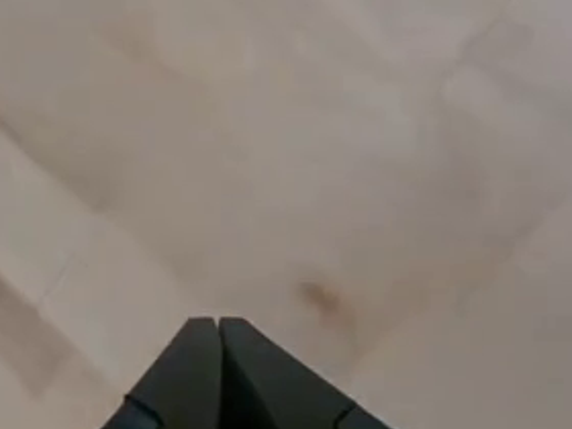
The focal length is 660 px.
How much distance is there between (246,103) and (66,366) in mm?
115

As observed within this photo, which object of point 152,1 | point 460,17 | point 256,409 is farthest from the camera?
point 152,1

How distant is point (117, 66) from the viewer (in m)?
0.225

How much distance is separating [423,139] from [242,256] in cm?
6.6

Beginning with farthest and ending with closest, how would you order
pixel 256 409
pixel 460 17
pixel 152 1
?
pixel 152 1, pixel 460 17, pixel 256 409

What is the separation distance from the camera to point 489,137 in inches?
7.88

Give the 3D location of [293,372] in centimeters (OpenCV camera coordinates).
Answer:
(0.1, 2.0, 8.4)

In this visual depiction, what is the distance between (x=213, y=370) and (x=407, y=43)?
14.7 cm

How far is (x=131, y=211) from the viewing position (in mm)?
225

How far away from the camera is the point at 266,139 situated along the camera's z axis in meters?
0.214

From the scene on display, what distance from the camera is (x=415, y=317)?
0.206 metres

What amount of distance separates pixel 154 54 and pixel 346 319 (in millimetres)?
108

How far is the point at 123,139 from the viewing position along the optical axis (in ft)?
0.737

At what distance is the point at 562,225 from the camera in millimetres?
197

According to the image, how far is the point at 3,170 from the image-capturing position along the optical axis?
0.236 meters

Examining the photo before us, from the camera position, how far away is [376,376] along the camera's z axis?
0.208m

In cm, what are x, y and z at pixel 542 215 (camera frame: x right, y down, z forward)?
(6.9, 0.0, 19.8)

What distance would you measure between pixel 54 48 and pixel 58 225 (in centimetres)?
6.5

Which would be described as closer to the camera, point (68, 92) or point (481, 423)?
point (481, 423)

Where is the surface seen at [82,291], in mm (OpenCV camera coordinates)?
(-74, 28, 230)

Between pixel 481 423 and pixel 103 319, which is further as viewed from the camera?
pixel 103 319

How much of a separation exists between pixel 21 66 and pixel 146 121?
0.057 metres

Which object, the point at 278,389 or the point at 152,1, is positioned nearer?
the point at 278,389
